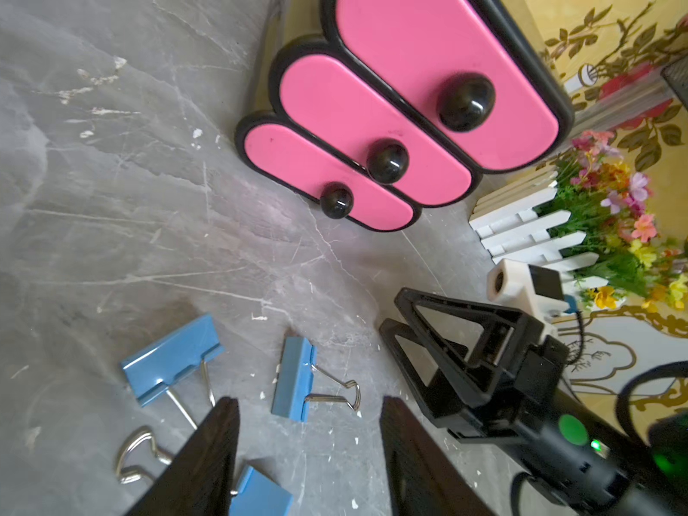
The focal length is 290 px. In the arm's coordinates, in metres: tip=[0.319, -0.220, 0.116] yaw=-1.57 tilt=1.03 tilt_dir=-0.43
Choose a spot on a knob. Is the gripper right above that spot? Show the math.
Knob: at (468, 95)
Where the gripper would land: (203, 403)
Offset right in the image ≈ 0.076 m
Offset up in the image ≈ 0.144 m
Image right, in the arm's axes = (cos(yaw), sin(yaw)) = (cos(-1.57), sin(-1.57)) = (0.001, -1.000)
Image up, in the arm's axes = (-sin(yaw), cos(yaw)) = (1.000, 0.001)
Move = offset right × image right + offset up × image up = 0.076 × (0.001, -1.000) + 0.144 × (1.000, 0.001) = (0.144, -0.076) m
Goal = tip + move = (0.319, -0.220) + (0.144, -0.076) = (0.463, -0.296) m
Distance to move = √(0.144² + (-0.076)²) = 0.163 m
Lined up (within 0.02 m)? 0.163 ≥ 0.02, so no
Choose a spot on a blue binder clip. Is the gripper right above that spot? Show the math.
Blue binder clip: at (293, 391)
Where the gripper would land: (203, 403)
Offset right in the image ≈ 0.056 m
Offset up in the image ≈ 0.006 m
Image right, in the arm's axes = (cos(yaw), sin(yaw)) = (cos(-1.57), sin(-1.57)) = (0.001, -1.000)
Image up, in the arm's axes = (-sin(yaw), cos(yaw)) = (1.000, 0.001)
Move = offset right × image right + offset up × image up = 0.056 × (0.001, -1.000) + 0.006 × (1.000, 0.001) = (0.006, -0.056) m
Goal = tip + move = (0.319, -0.220) + (0.006, -0.056) = (0.325, -0.276) m
Distance to move = √(0.006² + (-0.056)²) = 0.056 m
Lined up (within 0.02 m)? 0.056 ≥ 0.02, so no
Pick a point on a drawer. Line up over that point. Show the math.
Drawer: at (327, 99)
Where the gripper would land: (203, 403)
Offset right in the image ≈ 0.029 m
Offset up in the image ≈ 0.171 m
Image right, in the arm's axes = (cos(yaw), sin(yaw)) = (cos(-1.57), sin(-1.57)) = (0.001, -1.000)
Image up, in the arm's axes = (-sin(yaw), cos(yaw)) = (1.000, 0.001)
Move = offset right × image right + offset up × image up = 0.029 × (0.001, -1.000) + 0.171 × (1.000, 0.001) = (0.171, -0.029) m
Goal = tip + move = (0.319, -0.220) + (0.171, -0.029) = (0.490, -0.249) m
Distance to move = √(0.171² + (-0.029)²) = 0.173 m
Already lined up (within 0.02 m)? 0.173 ≥ 0.02, so no
